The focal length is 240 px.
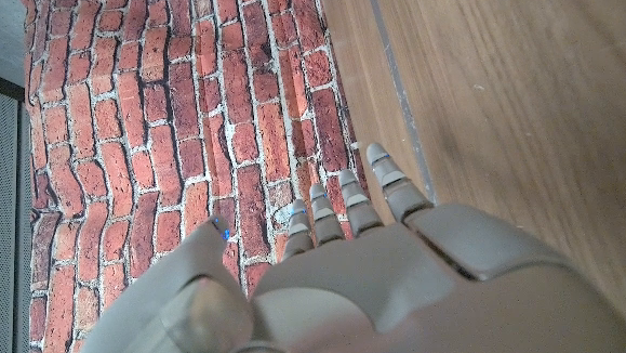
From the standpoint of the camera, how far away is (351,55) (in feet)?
1.462

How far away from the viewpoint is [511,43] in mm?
133

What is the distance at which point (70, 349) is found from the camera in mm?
494

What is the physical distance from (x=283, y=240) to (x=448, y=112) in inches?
15.68

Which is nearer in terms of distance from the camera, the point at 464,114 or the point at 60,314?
the point at 464,114

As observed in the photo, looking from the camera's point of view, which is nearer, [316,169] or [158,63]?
[316,169]

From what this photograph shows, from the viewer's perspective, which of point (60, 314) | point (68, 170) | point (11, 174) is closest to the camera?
point (60, 314)

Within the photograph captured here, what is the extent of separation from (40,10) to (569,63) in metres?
1.149

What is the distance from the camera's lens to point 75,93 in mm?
587

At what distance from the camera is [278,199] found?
1.754 ft

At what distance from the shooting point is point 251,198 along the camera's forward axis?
0.541 metres

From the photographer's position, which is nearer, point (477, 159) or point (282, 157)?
point (477, 159)

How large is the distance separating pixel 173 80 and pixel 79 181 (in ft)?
1.109

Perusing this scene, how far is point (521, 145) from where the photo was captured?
140 millimetres

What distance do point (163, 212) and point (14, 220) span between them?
1.168 metres

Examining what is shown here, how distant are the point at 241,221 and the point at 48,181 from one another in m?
0.524

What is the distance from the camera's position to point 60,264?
539 millimetres

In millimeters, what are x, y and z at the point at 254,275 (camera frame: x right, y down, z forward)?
(-126, 194, 501)

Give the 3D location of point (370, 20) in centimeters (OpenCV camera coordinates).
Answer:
(7.3, -18.8, 32.4)

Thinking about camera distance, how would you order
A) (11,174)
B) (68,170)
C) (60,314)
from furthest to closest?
(11,174)
(68,170)
(60,314)

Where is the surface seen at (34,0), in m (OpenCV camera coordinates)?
(-0.856, -0.494, 0.690)

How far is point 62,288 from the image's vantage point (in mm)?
525

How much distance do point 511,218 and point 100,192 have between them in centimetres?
79.6
